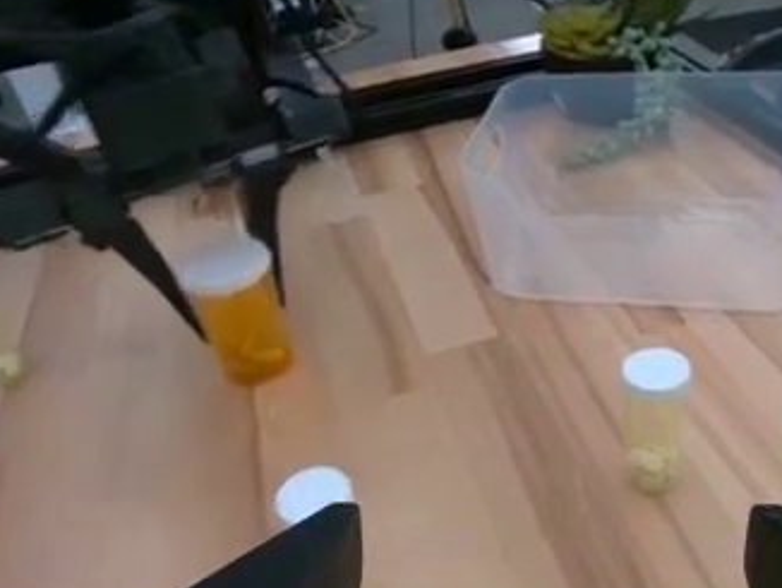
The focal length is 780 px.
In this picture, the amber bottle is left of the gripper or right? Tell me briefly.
Left, judging by the image.

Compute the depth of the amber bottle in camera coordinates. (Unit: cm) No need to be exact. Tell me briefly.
39 centimetres or so.

